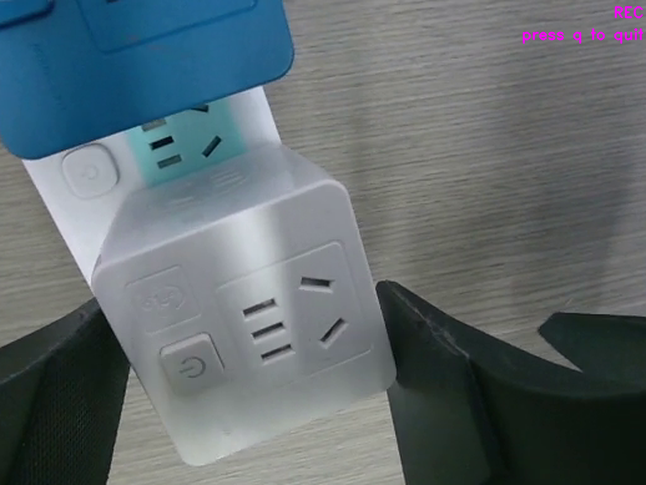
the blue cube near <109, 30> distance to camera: 8.8cm
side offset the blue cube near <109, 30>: left 2.6cm
